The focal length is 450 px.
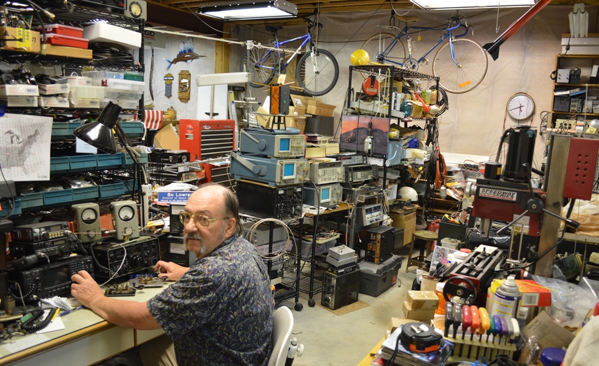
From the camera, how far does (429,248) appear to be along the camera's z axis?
5305 mm

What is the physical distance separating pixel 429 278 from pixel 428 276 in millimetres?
26

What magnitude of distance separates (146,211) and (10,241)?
0.93 m

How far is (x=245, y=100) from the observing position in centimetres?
493

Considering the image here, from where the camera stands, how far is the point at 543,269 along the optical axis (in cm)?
190

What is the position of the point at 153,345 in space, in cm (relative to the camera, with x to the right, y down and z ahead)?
(-76, 85, 234)

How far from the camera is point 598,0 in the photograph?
18.9 ft

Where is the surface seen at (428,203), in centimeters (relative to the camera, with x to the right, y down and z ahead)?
(190, 31, 661)

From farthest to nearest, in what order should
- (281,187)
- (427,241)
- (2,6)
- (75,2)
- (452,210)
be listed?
(452,210), (427,241), (281,187), (75,2), (2,6)

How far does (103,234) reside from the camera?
2574 millimetres

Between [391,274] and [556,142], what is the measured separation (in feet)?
10.4

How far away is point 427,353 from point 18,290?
1756 millimetres

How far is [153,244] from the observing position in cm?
256

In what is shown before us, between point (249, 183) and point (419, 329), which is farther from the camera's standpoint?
point (249, 183)

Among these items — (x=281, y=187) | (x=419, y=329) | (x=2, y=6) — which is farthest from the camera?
(x=281, y=187)

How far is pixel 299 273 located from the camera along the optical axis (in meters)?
4.07

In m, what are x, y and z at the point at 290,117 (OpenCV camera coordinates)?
(-0.13, -0.94, 6.44)

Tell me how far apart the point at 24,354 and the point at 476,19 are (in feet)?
22.6

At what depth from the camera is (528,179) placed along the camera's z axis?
5.93 feet

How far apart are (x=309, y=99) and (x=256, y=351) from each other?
5604mm

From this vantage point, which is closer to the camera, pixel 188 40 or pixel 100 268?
pixel 100 268

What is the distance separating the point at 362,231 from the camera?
204 inches

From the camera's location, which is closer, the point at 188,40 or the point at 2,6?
the point at 2,6
